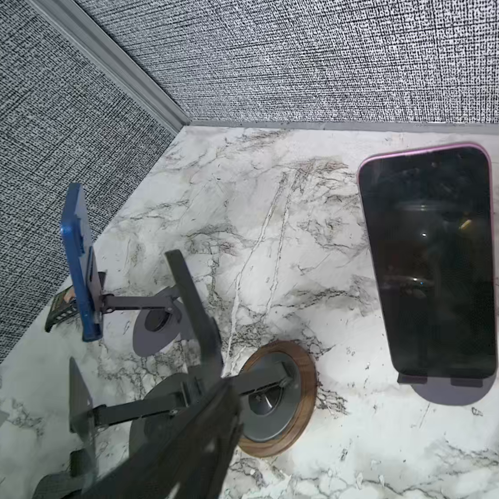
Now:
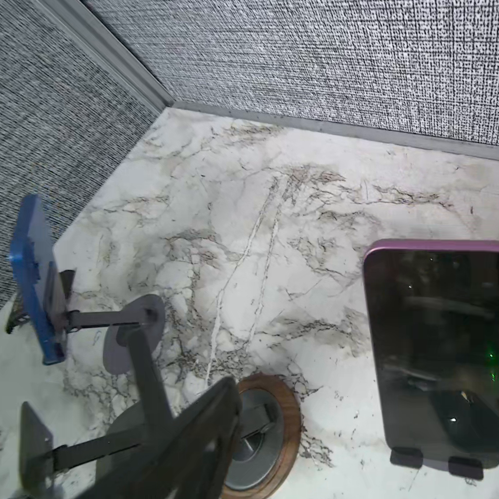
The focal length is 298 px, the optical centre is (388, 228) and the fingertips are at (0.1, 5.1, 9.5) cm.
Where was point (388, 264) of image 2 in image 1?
[379, 173]
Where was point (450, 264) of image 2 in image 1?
[429, 165]
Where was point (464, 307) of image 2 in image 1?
[447, 205]
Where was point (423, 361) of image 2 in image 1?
[417, 268]
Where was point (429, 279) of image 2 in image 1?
[413, 182]
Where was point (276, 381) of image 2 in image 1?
[292, 345]
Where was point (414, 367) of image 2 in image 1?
[411, 275]
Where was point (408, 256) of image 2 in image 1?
[395, 162]
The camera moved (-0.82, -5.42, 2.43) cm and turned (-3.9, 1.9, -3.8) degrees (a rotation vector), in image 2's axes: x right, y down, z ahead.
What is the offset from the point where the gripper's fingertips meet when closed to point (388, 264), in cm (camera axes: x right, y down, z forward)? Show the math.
In image 1: (379, 173)
Lens distortion: small
With the camera's turn undone = (379, 173) rotated by (3.9, -1.9, 3.8) degrees = (373, 151)
Disparity in y = 151 - 264 = -113 px
Pixels from centre = 151 - 228 = -77 px
Depth = (focal length * move down - pixels from centre * move ahead) / disparity = (298 * (-5.42) - (-77) * 2.43) / (-113) = (-1615.16 - (-187.11)) / (-113) = -1428.05 / (-113) = 12.6 cm
Right of the camera = (x - centre x) * depth / focal length = (388 - 388) * 12.6 / 298 = 0.0 cm
Down from the camera = (y - centre y) * depth / focal length = (264 - 228) * 12.6 / 298 = 1.5 cm
From the fingertips = (right, down, depth) - fingertips = (0.0, 1.5, 12.6) - (0.1, 5.1, 9.5) = (-0.1, -3.6, 3.1) cm
Between the fingers? no
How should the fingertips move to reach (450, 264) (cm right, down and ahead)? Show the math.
In image 1: (429, 165)
Lens distortion: small
With the camera's turn undone = (429, 165) rotated by (3.9, -1.9, 3.8) degrees = (424, 146)
Disparity in y = 146 - 264 = -118 px
Pixels from centre = 146 - 228 = -82 px
Depth = (focal length * move down - pixels from centre * move ahead) / disparity = (298 * (-5.42) - (-82) * 2.43) / (-118) = (-1615.16 - (-199.26)) / (-118) = -1415.9 / (-118) = 12.0 cm
Right of the camera = (x - centre x) * depth / focal length = (450 - 388) * 12.0 / 298 = 2.5 cm
Down from the camera = (y - centre y) * depth / focal length = (264 - 228) * 12.0 / 298 = 1.4 cm
From the fingertips = (right, down, depth) - fingertips = (2.5, 1.4, 12.0) - (0.1, 5.1, 9.5) = (2.4, -3.7, 2.5) cm
Between the fingers? no
